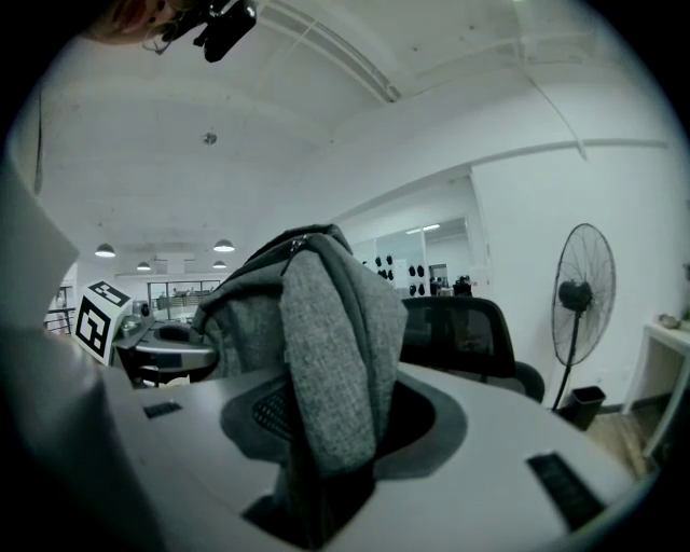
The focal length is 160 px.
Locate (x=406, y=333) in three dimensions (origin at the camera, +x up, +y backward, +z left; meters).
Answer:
(-0.142, -0.405, -0.160)

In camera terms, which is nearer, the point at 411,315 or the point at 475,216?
the point at 411,315

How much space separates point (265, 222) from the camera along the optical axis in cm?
402.7

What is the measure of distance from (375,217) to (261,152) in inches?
115.00

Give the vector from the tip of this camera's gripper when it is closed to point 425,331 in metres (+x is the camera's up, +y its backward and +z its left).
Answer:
(-0.076, -0.267, -0.203)

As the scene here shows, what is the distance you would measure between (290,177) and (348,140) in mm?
1541

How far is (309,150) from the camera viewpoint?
2.338 metres

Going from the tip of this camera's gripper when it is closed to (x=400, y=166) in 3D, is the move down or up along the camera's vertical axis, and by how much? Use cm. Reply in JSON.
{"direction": "up", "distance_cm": 123.2}

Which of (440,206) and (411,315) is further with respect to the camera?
(440,206)

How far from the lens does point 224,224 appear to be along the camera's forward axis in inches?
158.31

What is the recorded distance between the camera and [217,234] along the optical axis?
173.46 inches

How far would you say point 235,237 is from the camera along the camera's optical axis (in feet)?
15.562

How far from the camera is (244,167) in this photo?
234.9 centimetres

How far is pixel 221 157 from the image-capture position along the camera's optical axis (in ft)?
6.333

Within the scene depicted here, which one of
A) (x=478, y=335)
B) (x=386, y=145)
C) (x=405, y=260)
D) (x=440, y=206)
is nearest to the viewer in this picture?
(x=478, y=335)

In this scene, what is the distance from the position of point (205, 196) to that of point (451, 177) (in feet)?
14.683

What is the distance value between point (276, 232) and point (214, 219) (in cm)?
217.1

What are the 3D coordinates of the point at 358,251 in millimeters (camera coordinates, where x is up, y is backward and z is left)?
(788, -4501, -337)

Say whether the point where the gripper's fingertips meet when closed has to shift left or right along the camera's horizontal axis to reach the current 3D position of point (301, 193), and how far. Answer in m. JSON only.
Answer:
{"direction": "left", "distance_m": 0.828}

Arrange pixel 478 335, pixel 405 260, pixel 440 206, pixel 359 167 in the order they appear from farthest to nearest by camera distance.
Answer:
pixel 405 260
pixel 440 206
pixel 359 167
pixel 478 335

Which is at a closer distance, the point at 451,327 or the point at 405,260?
the point at 451,327

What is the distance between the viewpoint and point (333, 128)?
6.624 feet

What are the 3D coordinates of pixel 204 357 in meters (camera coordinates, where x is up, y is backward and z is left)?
(-0.096, -0.152, 0.175)

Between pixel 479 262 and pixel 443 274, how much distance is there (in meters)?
3.098

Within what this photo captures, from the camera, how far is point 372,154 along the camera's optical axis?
1.671 meters

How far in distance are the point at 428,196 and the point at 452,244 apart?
256.8 cm

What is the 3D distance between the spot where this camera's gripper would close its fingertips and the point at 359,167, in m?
2.269
